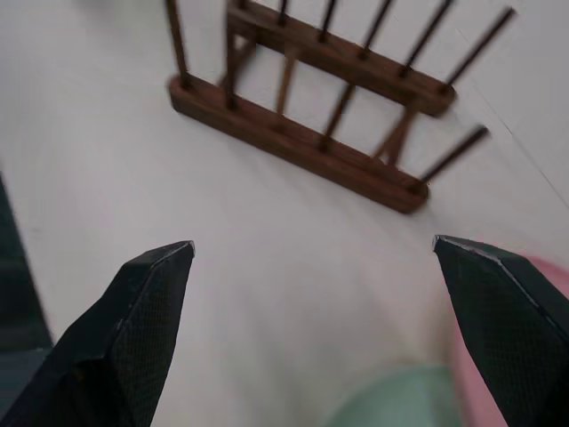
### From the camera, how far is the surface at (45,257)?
219 mm

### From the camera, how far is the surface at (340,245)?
248 mm

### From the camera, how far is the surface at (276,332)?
220 mm

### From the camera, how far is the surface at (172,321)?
86 mm

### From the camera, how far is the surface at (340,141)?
284 mm

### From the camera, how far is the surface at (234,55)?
239 mm

